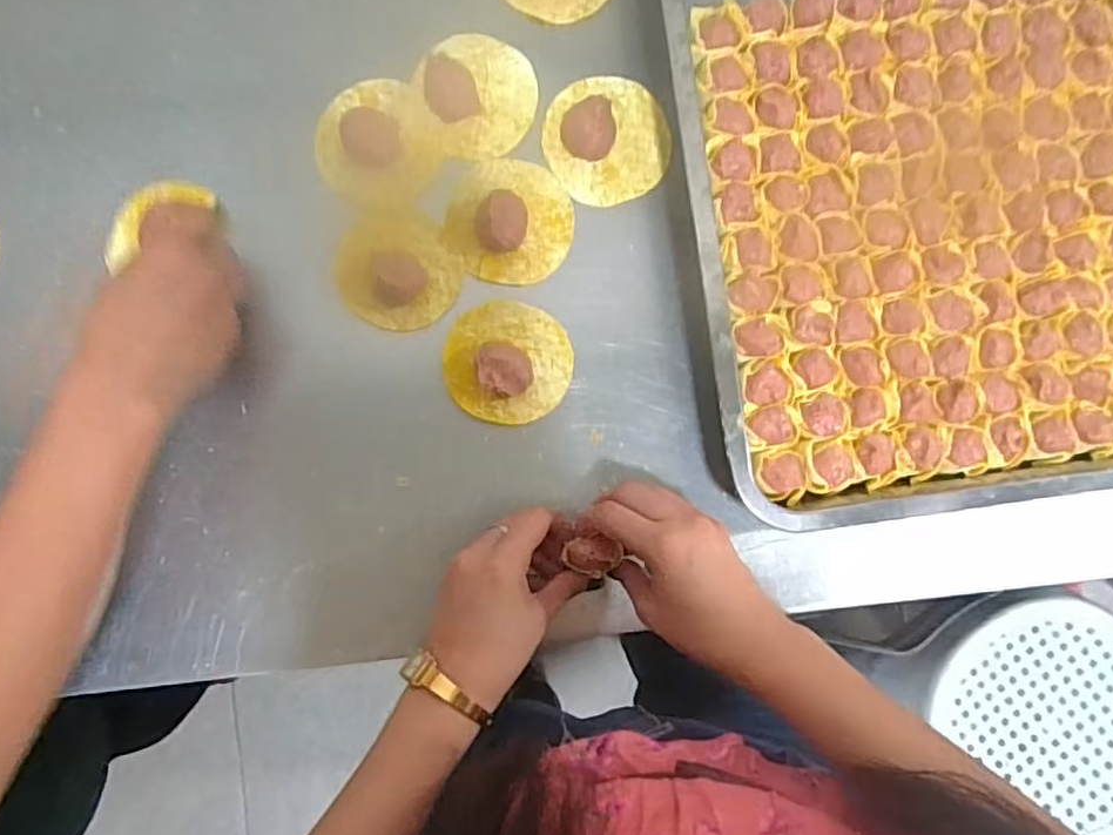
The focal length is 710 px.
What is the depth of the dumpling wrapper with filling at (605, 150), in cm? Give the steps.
Opposite edges: (603, 76), (603, 209)
True size ≈ 8.7 cm
Size in the image = 209 - 76 = 133 px
Depth = focal length × true size / size in the image = 710 × 8.7 / 133 = 46.4 cm
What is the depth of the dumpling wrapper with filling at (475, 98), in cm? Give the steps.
Opposite edges: (473, 33), (473, 162)
True size ≈ 8.5 cm
Size in the image = 162 - 33 = 129 px
Depth = focal length × true size / size in the image = 710 × 8.5 / 129 = 46.8 cm
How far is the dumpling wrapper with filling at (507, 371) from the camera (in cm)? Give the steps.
Opposite edges: (441, 363), (575, 363)
True size ≈ 8.6 cm
Size in the image = 575 - 441 = 134 px
Depth = focal length × true size / size in the image = 710 × 8.6 / 134 = 45.6 cm
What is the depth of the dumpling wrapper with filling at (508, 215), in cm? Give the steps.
Opposite edges: (443, 223), (575, 223)
True size ≈ 8.6 cm
Size in the image = 575 - 443 = 132 px
Depth = focal length × true size / size in the image = 710 × 8.6 / 132 = 46.3 cm
